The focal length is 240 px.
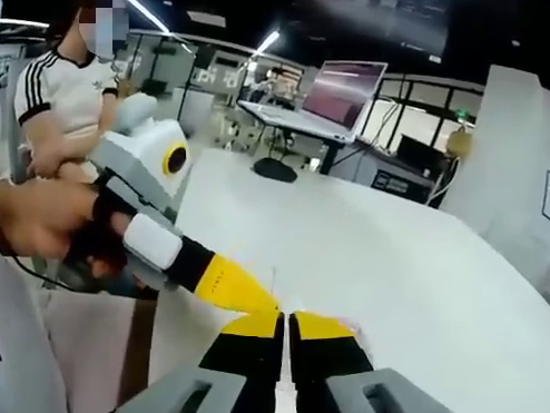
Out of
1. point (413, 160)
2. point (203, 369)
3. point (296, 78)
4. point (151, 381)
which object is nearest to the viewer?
point (203, 369)

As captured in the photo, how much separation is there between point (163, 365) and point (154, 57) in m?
6.241

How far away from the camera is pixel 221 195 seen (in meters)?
0.373

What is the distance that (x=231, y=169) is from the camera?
49.1 cm

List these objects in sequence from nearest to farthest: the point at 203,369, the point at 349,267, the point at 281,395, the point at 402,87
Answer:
the point at 203,369 → the point at 281,395 → the point at 349,267 → the point at 402,87

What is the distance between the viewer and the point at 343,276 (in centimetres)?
27.9

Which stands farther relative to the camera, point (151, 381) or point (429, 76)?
point (429, 76)

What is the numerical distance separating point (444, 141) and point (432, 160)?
3.490 feet

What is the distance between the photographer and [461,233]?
706 mm

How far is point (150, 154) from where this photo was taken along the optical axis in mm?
140

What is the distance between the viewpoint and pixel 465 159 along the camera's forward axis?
6.656 ft

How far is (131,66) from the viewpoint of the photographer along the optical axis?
4216 millimetres

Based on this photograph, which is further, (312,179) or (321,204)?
(312,179)

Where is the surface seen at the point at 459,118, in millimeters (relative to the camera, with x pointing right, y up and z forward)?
(2866, 1369, 2631)

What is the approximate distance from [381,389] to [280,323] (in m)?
0.057

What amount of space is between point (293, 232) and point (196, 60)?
11.036ft

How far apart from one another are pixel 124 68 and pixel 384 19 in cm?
624.3

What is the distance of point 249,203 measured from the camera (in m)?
0.381

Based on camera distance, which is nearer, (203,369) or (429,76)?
(203,369)

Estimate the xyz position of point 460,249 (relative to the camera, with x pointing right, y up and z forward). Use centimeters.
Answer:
(54.1, -13.0, 52.1)

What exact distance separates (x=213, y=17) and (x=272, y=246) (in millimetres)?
5213

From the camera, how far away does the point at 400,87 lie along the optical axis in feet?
12.586

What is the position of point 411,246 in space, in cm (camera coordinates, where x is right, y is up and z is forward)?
(28.7, -8.6, 43.1)
